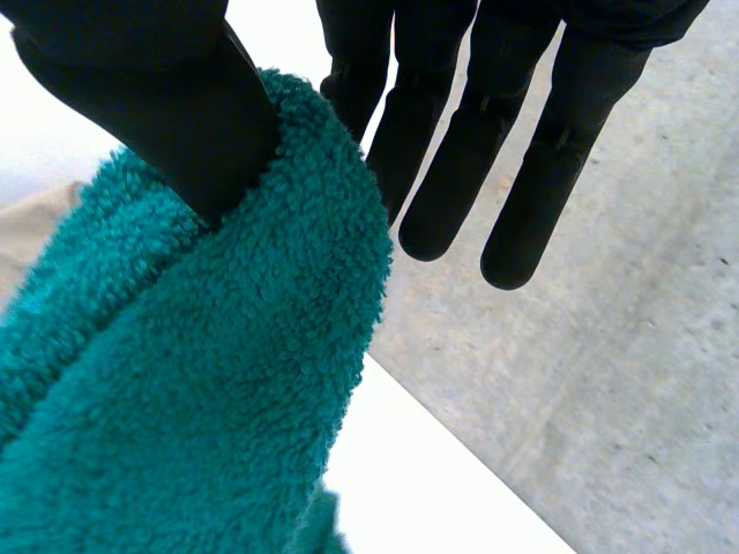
> Which is nearer to us in this shot, the spot at pixel column 665, row 102 or the spot at pixel column 372, row 494? Return JSON.
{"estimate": "spot at pixel column 372, row 494"}
> I want the one farther from the camera, the spot at pixel column 443, row 311 or the spot at pixel column 726, row 434. Return JSON.
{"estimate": "spot at pixel column 443, row 311"}
> Compute the norm of the vector from the spot at pixel column 443, row 311 to the spot at pixel column 665, row 102. (Unit: mm) Return JSON.
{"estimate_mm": 452}
> Where along the depth axis is the spot at pixel column 722, row 329, counting from the camera (mm)? Return JSON.
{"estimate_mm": 547}
